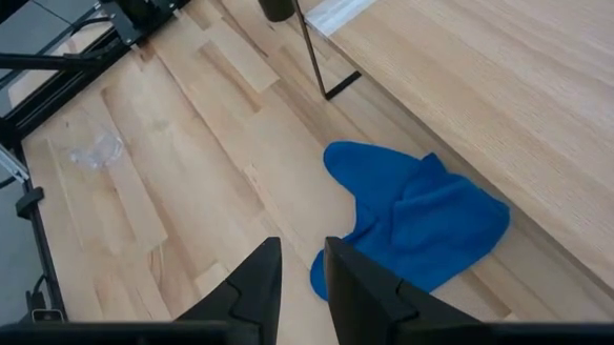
[request] Straight-line distance, gripper fingertips to the blue cloth @ 432,222? (Unit: millimetres)
[reply] Close to 297 mm.
